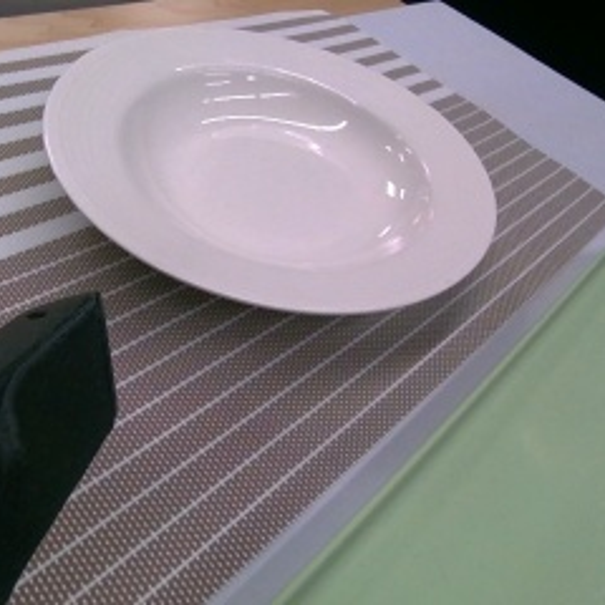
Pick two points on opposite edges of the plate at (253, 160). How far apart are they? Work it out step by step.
Physical size ≈ 20.3 cm
Opposite edges: (51, 98), (488, 244)
Size in the image = √((488 - 51)² + (244 - 98)²) = 461 px
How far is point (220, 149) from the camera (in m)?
0.289
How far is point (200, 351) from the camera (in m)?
0.214
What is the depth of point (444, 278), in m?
0.228
